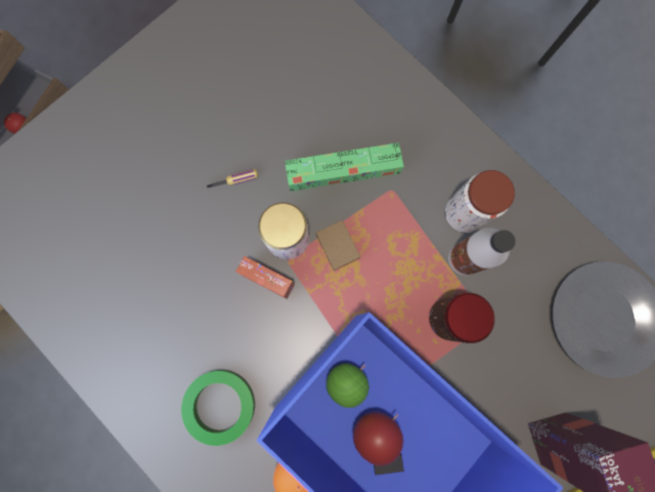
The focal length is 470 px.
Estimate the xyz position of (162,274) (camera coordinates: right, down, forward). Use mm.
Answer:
(-282, 48, 801)

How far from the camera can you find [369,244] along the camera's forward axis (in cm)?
81.2

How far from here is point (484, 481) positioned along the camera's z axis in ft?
2.26

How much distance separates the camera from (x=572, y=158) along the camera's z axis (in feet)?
5.62

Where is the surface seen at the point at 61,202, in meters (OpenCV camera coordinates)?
(-0.463, -0.076, 0.820)

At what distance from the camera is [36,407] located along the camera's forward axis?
154.9 cm

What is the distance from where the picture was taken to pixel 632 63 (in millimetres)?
1778

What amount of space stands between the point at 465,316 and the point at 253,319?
343mm

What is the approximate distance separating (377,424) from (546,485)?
0.23 metres

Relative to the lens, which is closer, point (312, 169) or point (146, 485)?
point (312, 169)

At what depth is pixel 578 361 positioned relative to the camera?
0.77 metres

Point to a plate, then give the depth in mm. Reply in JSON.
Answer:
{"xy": [607, 319], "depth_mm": 794}

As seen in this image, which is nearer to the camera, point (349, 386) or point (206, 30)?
point (349, 386)

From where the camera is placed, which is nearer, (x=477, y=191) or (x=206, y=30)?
(x=477, y=191)

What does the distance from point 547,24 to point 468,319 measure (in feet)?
5.25

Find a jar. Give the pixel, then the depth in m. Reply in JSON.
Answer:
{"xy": [480, 201], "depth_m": 0.686}

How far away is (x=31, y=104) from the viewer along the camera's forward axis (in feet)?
5.32

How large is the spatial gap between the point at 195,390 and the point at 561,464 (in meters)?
0.56

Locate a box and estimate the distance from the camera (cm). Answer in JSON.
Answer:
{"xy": [338, 245], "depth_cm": 79.0}

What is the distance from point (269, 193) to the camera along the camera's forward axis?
0.83 meters
